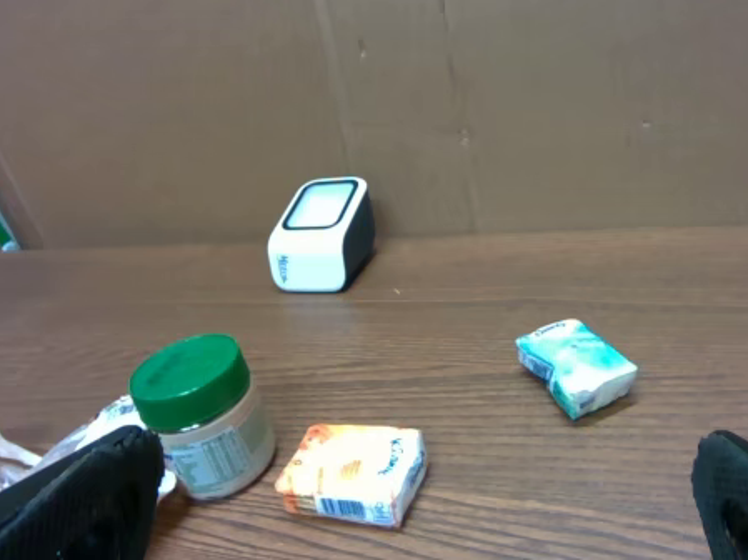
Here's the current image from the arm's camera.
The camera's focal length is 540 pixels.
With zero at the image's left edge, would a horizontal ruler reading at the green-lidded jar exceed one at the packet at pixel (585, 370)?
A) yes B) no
B)
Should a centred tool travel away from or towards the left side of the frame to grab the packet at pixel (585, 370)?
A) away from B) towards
A)
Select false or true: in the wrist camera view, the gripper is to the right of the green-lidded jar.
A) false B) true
B)
